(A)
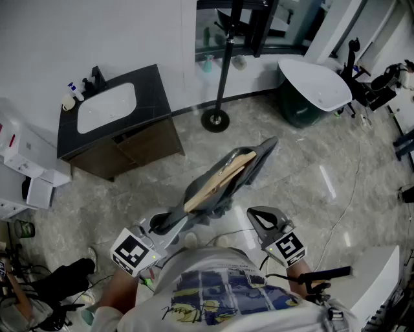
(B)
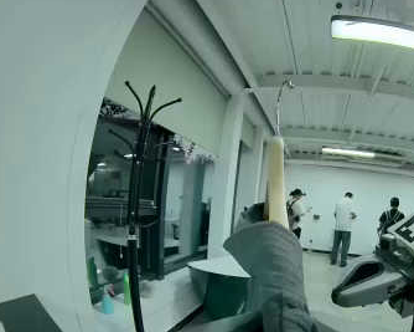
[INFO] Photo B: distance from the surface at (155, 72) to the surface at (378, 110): 2.9 m.
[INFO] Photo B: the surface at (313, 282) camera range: 2.1 m.
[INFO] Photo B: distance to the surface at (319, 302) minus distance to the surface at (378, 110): -0.6 m.
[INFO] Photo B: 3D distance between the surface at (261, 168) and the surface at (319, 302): 2.4 m.
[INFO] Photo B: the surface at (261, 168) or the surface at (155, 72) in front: The surface at (155, 72).
